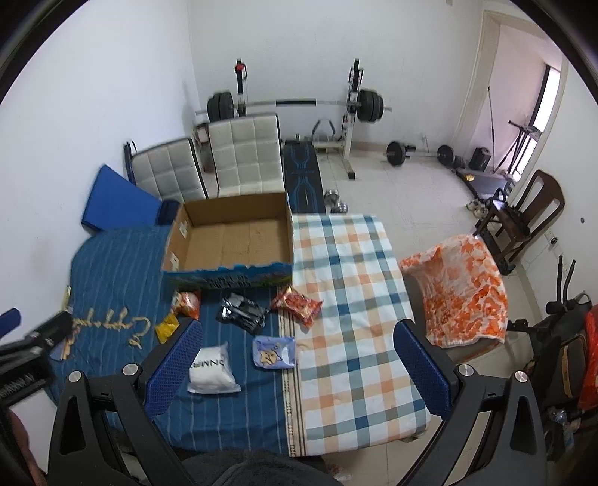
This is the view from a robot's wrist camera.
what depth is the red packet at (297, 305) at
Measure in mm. 537
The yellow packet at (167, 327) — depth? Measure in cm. 48.6
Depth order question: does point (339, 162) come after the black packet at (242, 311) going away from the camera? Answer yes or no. yes
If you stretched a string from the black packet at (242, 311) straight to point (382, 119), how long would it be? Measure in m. 2.402
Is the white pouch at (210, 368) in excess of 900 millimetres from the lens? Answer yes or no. no
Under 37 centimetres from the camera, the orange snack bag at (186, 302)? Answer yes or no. no
